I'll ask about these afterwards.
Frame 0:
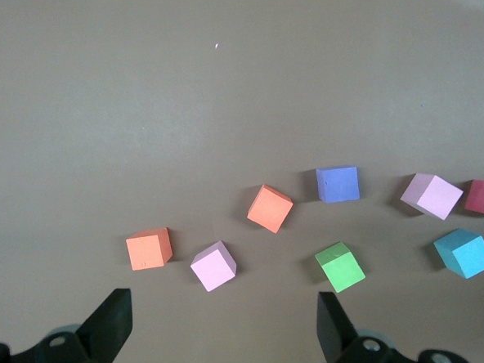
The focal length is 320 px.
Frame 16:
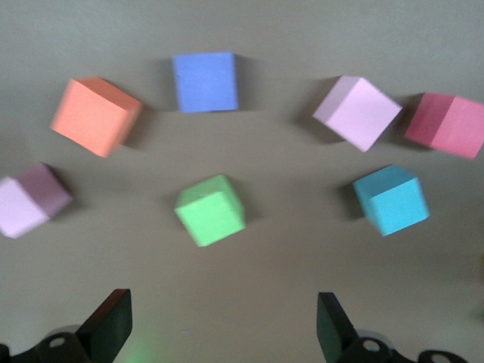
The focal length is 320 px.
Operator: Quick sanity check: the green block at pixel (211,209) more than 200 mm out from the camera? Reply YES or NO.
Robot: YES
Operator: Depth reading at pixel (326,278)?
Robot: 496 mm
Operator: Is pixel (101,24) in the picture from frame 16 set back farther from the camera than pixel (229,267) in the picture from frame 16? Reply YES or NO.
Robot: NO
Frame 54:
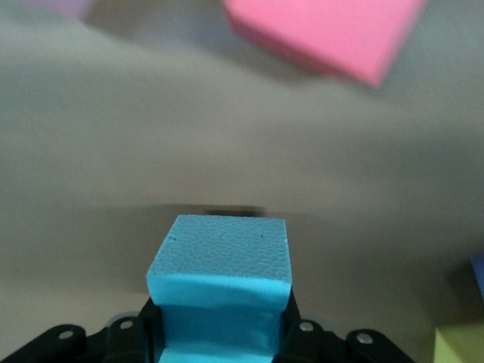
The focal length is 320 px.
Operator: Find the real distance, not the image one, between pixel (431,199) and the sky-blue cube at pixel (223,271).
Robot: 145 mm
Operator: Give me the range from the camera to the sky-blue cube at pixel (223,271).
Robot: 127 mm
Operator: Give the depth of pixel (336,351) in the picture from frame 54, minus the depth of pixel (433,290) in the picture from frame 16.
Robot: -404 mm
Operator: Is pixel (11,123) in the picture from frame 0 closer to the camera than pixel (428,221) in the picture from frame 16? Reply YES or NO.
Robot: NO
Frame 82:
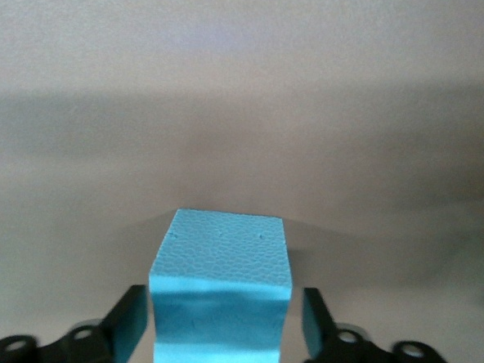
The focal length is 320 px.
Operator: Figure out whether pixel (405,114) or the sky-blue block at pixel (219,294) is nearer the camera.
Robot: the sky-blue block at pixel (219,294)
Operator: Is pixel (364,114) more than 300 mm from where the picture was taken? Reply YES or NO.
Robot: NO
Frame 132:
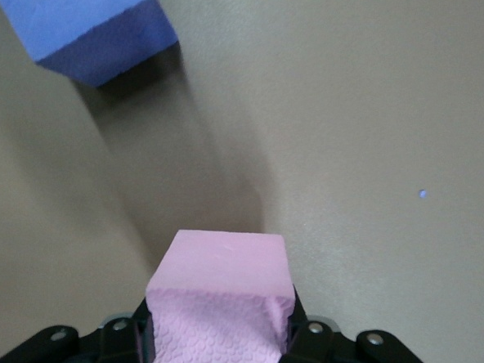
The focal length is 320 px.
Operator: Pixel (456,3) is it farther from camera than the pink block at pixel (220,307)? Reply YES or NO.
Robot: YES
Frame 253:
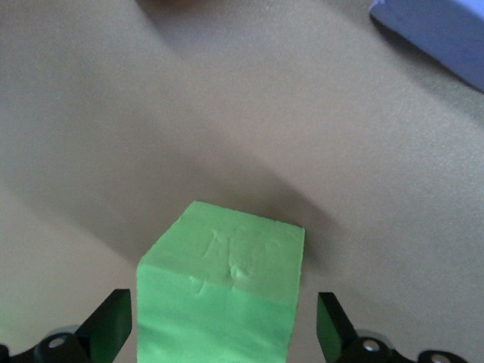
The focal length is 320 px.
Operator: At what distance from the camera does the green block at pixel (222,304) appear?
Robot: 111 mm
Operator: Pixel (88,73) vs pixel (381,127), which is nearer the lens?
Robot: pixel (381,127)
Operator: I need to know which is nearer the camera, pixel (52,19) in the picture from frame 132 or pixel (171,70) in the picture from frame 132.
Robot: pixel (52,19) in the picture from frame 132
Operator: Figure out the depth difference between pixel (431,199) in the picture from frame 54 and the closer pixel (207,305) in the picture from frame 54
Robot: 67 mm
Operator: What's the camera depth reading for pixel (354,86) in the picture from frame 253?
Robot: 135 mm
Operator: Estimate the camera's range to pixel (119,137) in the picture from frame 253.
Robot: 167 mm
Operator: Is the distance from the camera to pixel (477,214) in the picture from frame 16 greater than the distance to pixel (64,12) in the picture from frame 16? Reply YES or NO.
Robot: YES
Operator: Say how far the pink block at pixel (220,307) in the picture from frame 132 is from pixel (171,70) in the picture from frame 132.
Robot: 139 mm
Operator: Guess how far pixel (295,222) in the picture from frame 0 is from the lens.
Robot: 624 mm
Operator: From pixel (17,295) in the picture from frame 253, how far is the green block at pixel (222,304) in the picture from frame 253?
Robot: 195 mm
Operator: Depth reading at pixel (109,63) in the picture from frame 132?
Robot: 169 mm
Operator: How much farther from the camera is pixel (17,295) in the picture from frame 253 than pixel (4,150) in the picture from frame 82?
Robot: 58 mm
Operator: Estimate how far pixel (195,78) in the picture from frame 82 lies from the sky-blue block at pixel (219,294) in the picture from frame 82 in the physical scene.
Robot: 97 mm
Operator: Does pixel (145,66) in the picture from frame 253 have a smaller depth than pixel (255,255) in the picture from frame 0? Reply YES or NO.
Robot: YES
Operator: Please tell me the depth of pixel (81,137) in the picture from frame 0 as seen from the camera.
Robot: 619 mm
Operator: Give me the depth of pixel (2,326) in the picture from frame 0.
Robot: 662 mm
